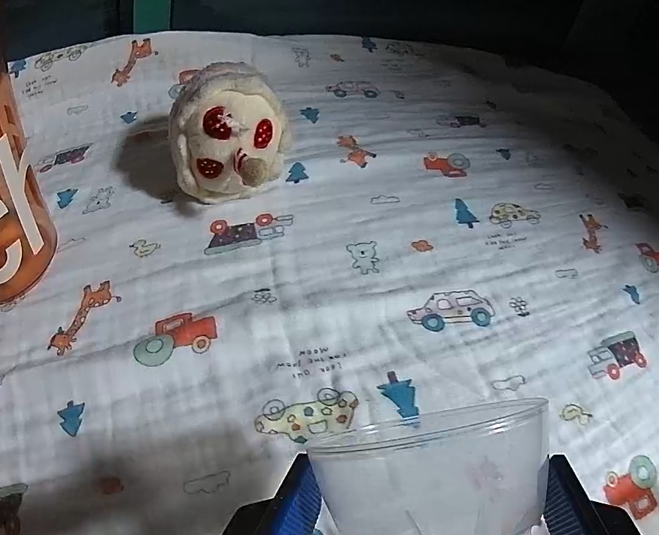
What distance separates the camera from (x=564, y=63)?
2.051ft

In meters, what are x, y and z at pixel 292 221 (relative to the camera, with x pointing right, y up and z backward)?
(-0.025, 0.031, -0.306)

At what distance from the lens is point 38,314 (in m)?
0.238

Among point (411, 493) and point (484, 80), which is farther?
point (484, 80)

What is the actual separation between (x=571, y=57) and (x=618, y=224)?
412mm

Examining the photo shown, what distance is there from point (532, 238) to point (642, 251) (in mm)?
119

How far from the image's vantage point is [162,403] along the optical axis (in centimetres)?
21.0

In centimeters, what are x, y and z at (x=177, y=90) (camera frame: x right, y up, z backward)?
(-15.0, 17.1, -40.6)

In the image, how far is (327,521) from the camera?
17.8 cm

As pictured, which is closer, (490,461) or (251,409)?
(490,461)

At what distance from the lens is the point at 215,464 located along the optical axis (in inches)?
7.58

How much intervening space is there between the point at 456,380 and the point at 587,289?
141 millimetres

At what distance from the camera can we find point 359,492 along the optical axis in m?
0.095

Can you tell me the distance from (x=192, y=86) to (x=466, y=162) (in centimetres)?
23.6

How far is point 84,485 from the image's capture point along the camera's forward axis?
0.177 m

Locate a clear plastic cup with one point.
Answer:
[433, 513]

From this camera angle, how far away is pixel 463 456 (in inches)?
3.48
